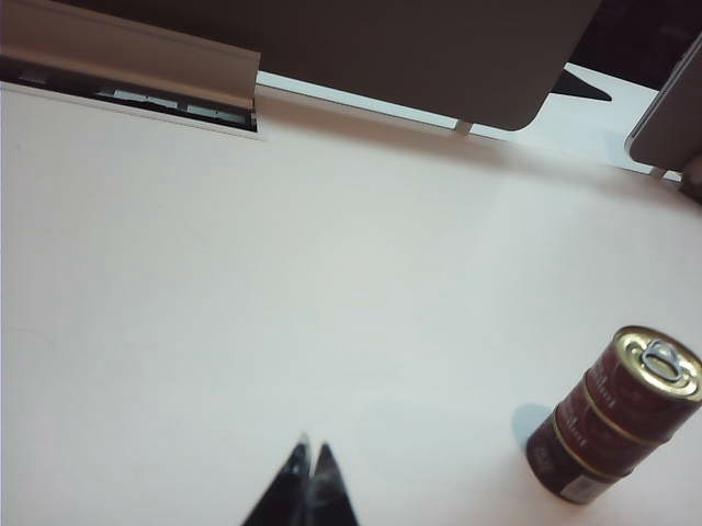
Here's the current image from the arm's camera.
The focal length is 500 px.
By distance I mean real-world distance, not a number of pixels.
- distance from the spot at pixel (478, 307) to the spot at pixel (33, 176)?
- Roughly 37.3 centimeters
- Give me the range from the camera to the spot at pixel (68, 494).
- Roughly 22.7 centimeters
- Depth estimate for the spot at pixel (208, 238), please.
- Roughly 39.3 centimeters
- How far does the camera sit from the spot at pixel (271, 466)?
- Roughly 26.7 centimeters
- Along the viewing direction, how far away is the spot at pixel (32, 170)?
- Roughly 39.0 centimeters
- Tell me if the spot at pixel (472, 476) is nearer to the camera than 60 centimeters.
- Yes
